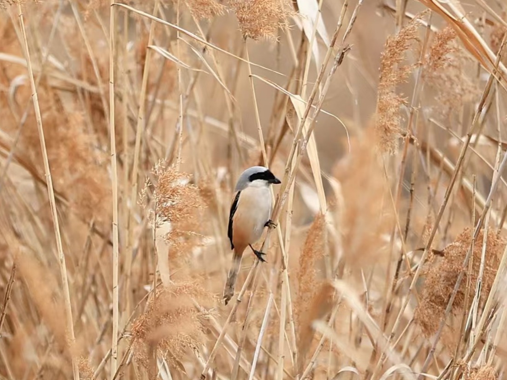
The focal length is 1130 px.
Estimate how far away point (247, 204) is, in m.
1.058
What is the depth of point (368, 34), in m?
1.277
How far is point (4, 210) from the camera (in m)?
1.316
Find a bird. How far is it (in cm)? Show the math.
Pixel: (249, 218)
Edge pixels: (225, 304), (260, 166)
Apparent size = √((260 - 225)² + (304 - 166)²) = 142 px
True size ≈ 13.5 cm
Distance = focal length · true size / apparent size = 1130 · 13.5 / 142 = 107.4 cm
